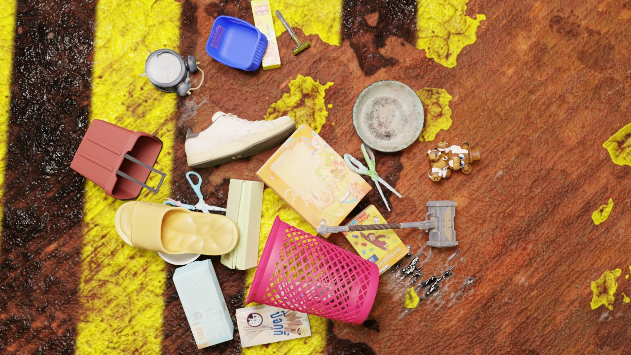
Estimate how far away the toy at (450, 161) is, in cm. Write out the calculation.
Edge pixels: (427, 158), (480, 158)
Real size ~ 11.4 cm
Size in pixels = 480 - 427 = 53 px
Focal length ~ 450 px
Distance from the camera = focal length * real size / size in pixels = 450 * 11.4 / 53 = 96.8 cm
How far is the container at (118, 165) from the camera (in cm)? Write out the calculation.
Edge pixels: (80, 143), (164, 179)
Real size ~ 18.5 cm
Size in pixels = sqrt((164 - 80)**2 + (179 - 143)**2) = 91 px
Distance from the camera = focal length * real size / size in pixels = 450 * 18.5 / 91 = 91.5 cm
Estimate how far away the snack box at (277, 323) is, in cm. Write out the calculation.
Edge pixels: (238, 328), (308, 316)
Real size ~ 15.1 cm
Size in pixels = sqrt((308 - 238)**2 + (328 - 316)**2) = 71 px
Distance from the camera = focal length * real size / size in pixels = 450 * 15.1 / 71 = 95.7 cm
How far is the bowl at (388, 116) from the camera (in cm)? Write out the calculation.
Edge pixels: (388, 80), (388, 152)
Real size ~ 15.8 cm
Size in pixels = 152 - 80 = 72 px
Distance from the camera = focal length * real size / size in pixels = 450 * 15.8 / 72 = 98.8 cm
